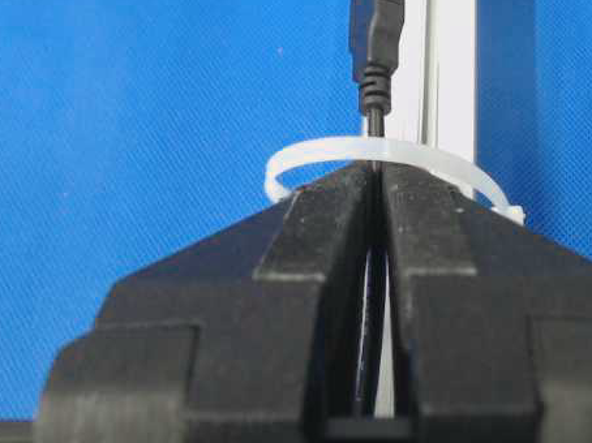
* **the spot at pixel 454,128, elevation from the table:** 1.0 inches
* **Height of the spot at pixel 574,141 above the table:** 0.0 inches
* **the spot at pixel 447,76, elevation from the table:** 1.0 inches
